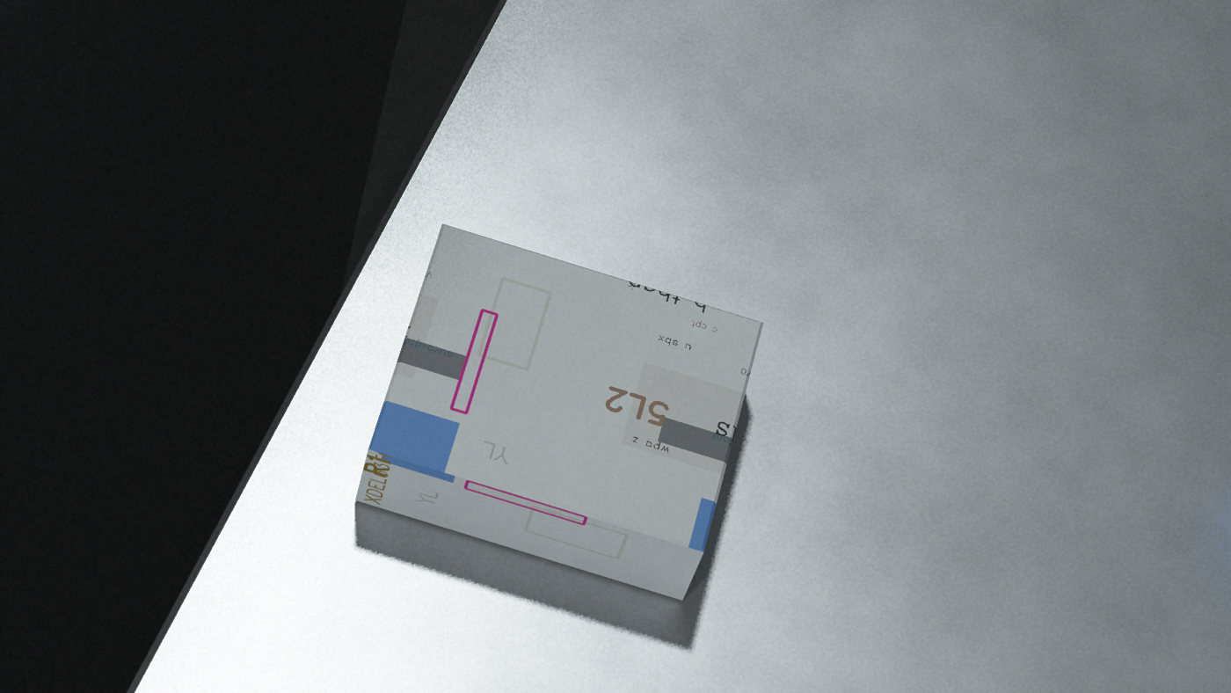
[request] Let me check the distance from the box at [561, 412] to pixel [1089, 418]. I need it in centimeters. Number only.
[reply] 14.7
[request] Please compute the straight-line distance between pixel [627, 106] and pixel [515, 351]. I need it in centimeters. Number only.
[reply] 10.4
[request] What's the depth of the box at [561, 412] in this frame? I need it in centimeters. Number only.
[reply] 83.7
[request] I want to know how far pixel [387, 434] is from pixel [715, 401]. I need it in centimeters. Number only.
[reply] 8.1
